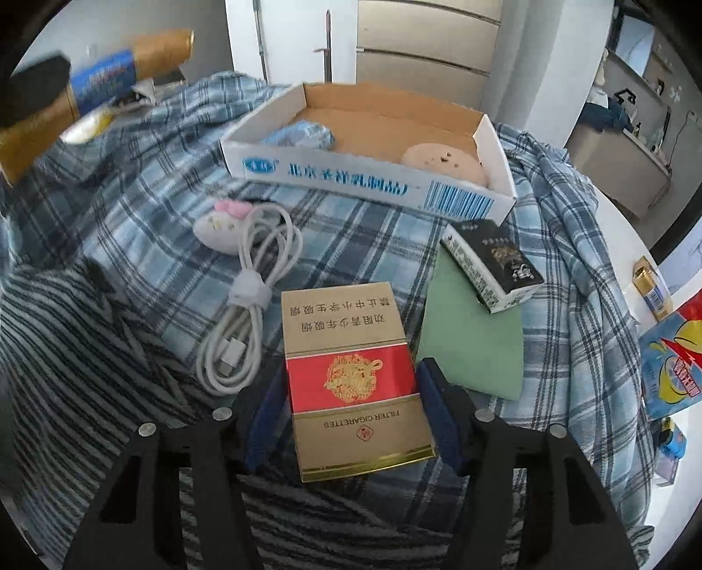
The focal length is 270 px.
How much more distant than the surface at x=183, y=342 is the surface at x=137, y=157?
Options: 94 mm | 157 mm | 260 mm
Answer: 94 mm
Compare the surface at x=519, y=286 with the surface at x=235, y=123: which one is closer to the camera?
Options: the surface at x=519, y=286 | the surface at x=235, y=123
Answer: the surface at x=519, y=286
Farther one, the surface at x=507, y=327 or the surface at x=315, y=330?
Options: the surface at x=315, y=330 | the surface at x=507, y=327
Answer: the surface at x=507, y=327
